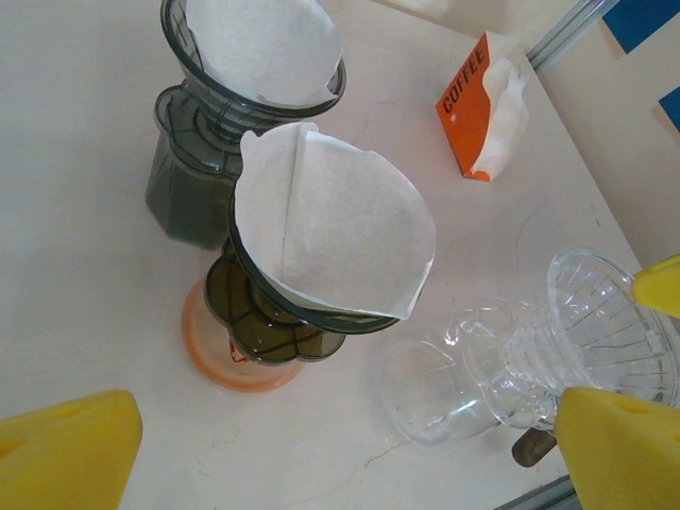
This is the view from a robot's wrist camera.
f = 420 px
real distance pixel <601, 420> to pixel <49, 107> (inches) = 16.4
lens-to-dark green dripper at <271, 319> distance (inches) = 9.6
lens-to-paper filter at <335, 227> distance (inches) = 9.3
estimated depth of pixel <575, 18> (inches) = 32.1
